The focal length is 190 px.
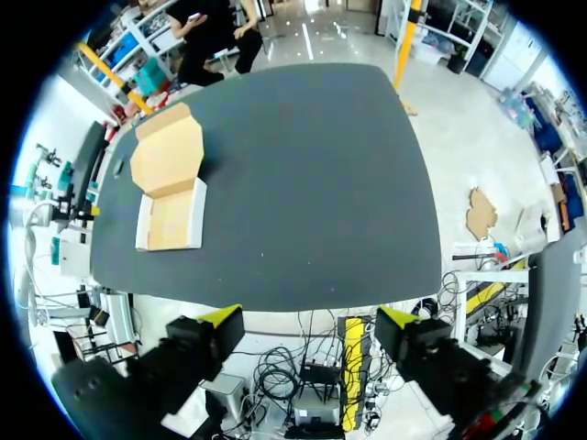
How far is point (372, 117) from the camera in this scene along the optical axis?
1.234 feet

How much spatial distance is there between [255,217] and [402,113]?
44.3 centimetres

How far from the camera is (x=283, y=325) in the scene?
3.195ft

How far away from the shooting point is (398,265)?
1.048 ft

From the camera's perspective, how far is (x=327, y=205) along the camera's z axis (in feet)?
1.140

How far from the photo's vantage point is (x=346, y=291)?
0.320 meters

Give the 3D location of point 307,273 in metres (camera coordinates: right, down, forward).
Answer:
(0.001, 0.066, 0.330)

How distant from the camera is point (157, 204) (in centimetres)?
38.8

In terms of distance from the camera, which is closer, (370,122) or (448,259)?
(370,122)

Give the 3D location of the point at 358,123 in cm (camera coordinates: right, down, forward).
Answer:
(11.7, -25.7, 37.5)

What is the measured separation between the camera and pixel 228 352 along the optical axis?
0.093 meters

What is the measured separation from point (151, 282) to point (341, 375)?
102.8cm

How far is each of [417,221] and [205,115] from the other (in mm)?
620

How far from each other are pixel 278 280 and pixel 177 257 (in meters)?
0.243

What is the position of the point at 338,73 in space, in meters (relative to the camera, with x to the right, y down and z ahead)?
(0.095, -0.482, 0.416)

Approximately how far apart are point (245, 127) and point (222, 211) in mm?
217

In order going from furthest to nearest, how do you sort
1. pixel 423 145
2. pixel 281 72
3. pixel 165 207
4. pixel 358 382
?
pixel 423 145, pixel 358 382, pixel 281 72, pixel 165 207

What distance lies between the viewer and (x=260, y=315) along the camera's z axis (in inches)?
39.76

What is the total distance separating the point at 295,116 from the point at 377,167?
0.735ft

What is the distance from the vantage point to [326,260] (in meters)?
0.331

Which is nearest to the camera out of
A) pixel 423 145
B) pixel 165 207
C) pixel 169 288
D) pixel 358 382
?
pixel 169 288

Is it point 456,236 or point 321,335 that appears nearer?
point 321,335

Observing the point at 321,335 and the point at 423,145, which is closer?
the point at 321,335
